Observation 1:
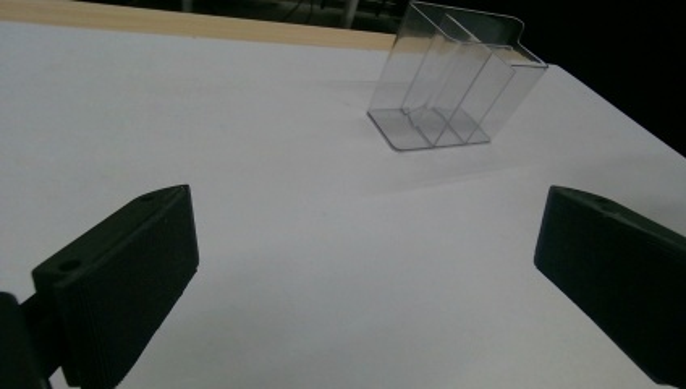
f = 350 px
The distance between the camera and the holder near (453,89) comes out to 27.0 cm.
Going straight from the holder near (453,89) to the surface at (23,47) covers 32.5 cm.
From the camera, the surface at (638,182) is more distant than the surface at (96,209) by 20.6 cm.
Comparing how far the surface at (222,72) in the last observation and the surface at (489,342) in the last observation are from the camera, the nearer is the surface at (489,342) in the last observation.
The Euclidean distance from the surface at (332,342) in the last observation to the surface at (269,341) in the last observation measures 3.2 cm.
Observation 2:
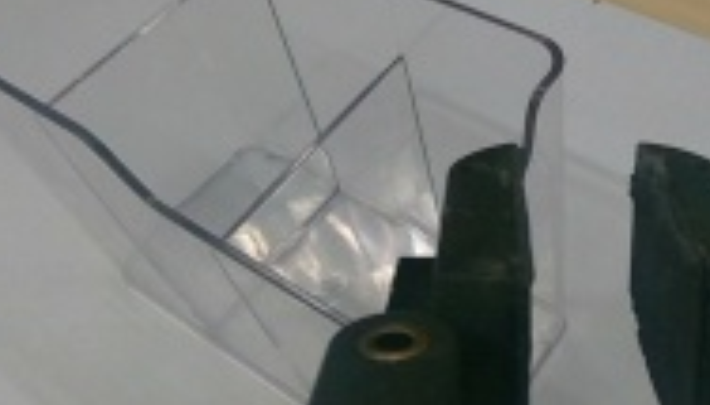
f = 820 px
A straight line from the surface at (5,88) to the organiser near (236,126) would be 6.8 cm long.
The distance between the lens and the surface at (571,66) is 27.7 cm.
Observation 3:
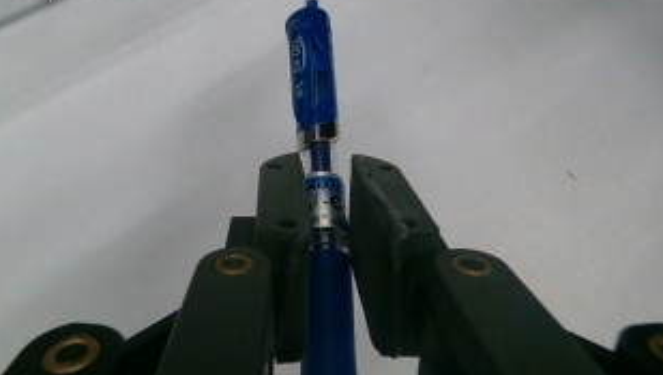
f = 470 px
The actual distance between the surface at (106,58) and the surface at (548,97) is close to 20.9 cm.
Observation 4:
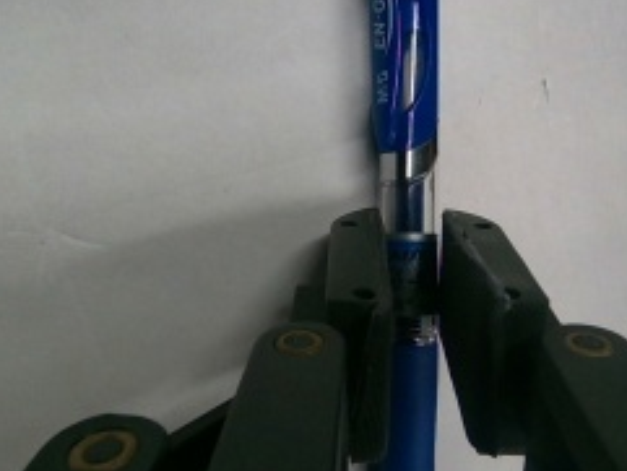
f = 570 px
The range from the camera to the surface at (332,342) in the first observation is 18.1 cm.
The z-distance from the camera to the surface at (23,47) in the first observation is 26.1 cm.
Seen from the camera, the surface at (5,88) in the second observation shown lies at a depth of 16.7 cm.
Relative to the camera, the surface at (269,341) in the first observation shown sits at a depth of 17.2 cm.
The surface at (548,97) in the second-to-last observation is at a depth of 23.9 cm.
